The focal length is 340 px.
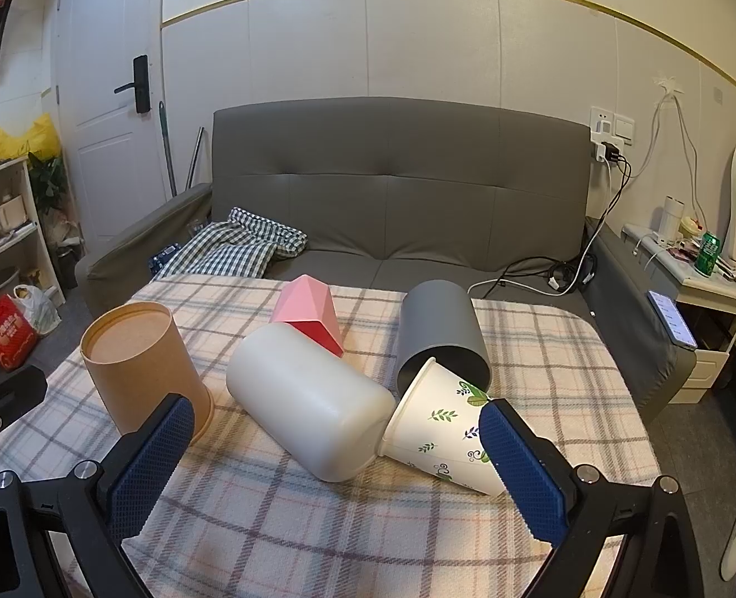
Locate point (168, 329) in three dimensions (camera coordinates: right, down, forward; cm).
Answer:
(-12.6, 2.0, 19.1)

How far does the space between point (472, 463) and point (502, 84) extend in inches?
39.27

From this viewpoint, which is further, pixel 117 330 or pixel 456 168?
pixel 456 168

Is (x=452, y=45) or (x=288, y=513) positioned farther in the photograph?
(x=452, y=45)

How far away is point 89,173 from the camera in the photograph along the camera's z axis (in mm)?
1221

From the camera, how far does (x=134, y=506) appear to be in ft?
0.185

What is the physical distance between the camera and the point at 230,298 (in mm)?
388

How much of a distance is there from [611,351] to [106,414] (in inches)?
34.86

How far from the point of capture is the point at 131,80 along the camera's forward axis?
3.117 feet

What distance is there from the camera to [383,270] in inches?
35.33

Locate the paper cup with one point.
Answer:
(435, 429)

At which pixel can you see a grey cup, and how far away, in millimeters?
(440, 328), 240 millimeters

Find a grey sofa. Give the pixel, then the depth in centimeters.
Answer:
[394,192], 90.1 centimeters

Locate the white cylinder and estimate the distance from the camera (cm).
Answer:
(307, 399), 18.6 cm

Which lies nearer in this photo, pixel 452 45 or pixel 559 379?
pixel 559 379

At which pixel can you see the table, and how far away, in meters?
(317,548), 0.159 meters

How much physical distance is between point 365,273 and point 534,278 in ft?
1.528

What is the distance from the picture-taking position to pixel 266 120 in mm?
896

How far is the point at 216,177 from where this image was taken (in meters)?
0.994

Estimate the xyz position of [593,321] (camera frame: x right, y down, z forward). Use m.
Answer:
(0.565, 0.055, 0.720)

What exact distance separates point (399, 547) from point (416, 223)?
841mm

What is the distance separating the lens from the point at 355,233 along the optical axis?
963 millimetres
